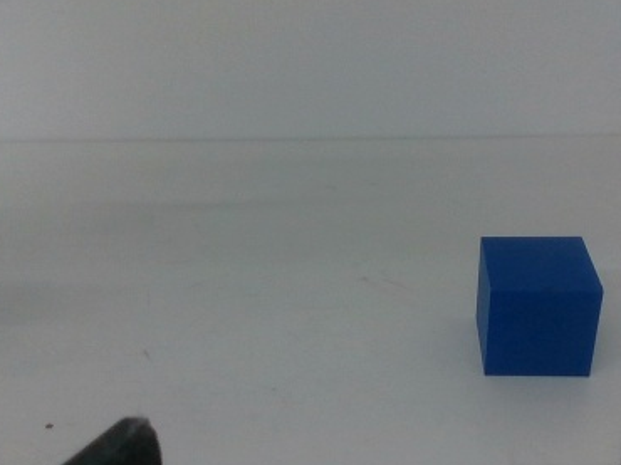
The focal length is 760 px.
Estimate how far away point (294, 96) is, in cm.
61.9
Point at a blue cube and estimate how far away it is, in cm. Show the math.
Position in the image: (541, 289)
Endpoints: (539, 237), (539, 375)
Apparent size = 375 − 237 = 138 px
Real size ≈ 6.9 cm
Depth = focal length × real size / apparent size = 760 × 6.9 / 138 = 38.0 cm
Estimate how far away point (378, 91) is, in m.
0.614
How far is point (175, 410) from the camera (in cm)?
36.2
